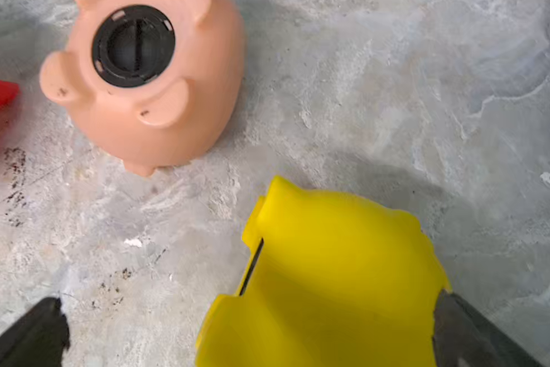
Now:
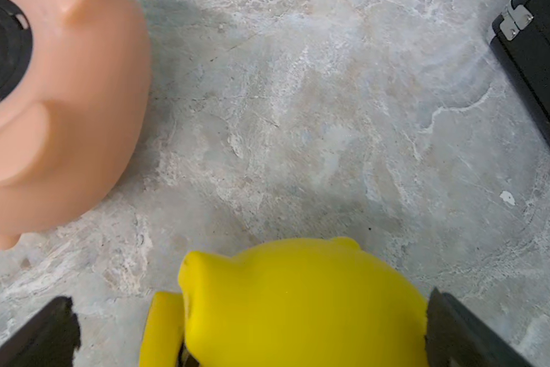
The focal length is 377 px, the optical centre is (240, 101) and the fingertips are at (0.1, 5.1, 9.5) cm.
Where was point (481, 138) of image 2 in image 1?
[529, 125]
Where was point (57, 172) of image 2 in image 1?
[186, 126]
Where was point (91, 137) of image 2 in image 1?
[207, 104]
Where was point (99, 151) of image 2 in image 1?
[210, 115]
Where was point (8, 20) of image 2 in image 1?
[159, 24]
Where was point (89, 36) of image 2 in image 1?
[210, 36]
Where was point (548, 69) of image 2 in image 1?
out of view
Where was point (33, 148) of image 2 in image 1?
[180, 106]
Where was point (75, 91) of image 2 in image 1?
[200, 72]
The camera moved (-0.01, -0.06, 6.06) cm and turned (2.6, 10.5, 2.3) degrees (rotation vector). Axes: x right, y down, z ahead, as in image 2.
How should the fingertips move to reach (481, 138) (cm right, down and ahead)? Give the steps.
In image 1: (529, 125)
Lens distortion: small
Without the rotation = (529, 125) rotated by (-2.6, -10.5, -2.3) degrees = (433, 130)
Disparity in x = 433 − 481 = -48 px
Pixels from centre = 433 − 240 = 193 px
Depth = (focal length × move right − pixels from centre × move ahead) / disparity = (377 × (-0.01) − 193 × 6.06) / (-48) = (-3.77 − 1169.58) / (-48) = -1173.35 / (-48) = 24.4 cm
Right of the camera ≈ 15.6 cm
Down from the camera ≈ 2.2 cm
From the fingertips = (right, down, depth) − fingertips = (15.6, 2.2, 24.4) − (0.1, 5.1, 9.5) = (15.5, -2.9, 14.9) cm
Would the fingertips close on that exact spot? no
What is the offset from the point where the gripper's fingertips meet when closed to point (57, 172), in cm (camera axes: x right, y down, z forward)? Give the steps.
In image 1: (186, 126)
Lens distortion: small
Without the rotation = (186, 126) rotated by (-2.6, -10.5, -2.3) degrees = (114, 148)
Disparity in x = 114 − 57 = 57 px
Pixels from centre = 114 − 240 = -126 px
Depth = (focal length × move right − pixels from centre × move ahead) / disparity = (377 × (-0.01) − (-126) × 6.06) / 57 = (-3.77 − (-763.56)) / 57 = 759.79 / 57 = 13.3 cm
Right of the camera ≈ -6.5 cm
Down from the camera ≈ 2.3 cm
From the fingertips = (right, down, depth) − fingertips = (-6.5, 2.3, 13.3) − (0.1, 5.1, 9.5) = (-6.6, -2.8, 3.8) cm
Would the fingertips close on that exact spot? no
